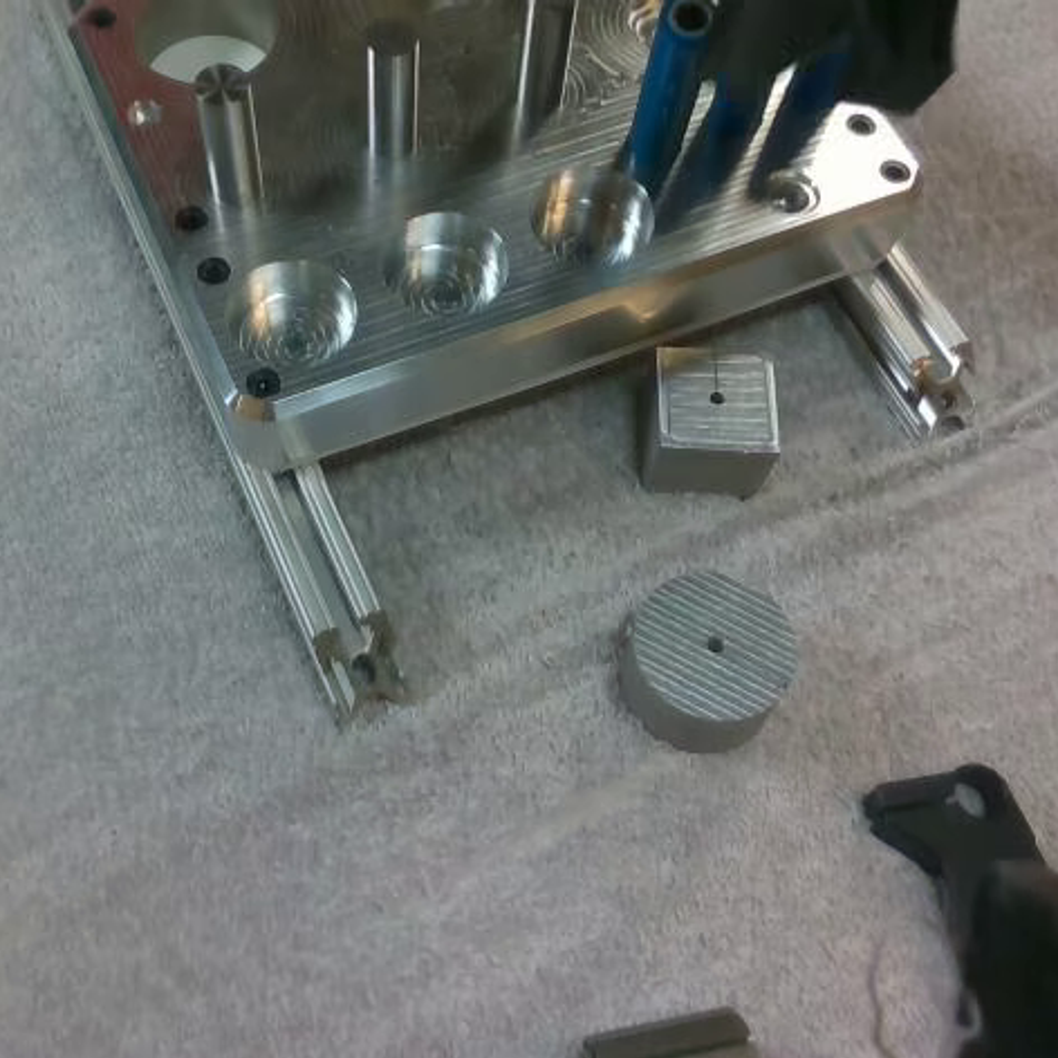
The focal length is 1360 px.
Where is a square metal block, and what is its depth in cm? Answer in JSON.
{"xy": [709, 422], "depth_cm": 44.3}
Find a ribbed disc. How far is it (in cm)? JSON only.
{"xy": [709, 657], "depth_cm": 40.7}
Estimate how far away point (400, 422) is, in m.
0.441
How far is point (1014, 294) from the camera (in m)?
0.504
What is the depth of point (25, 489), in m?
0.459
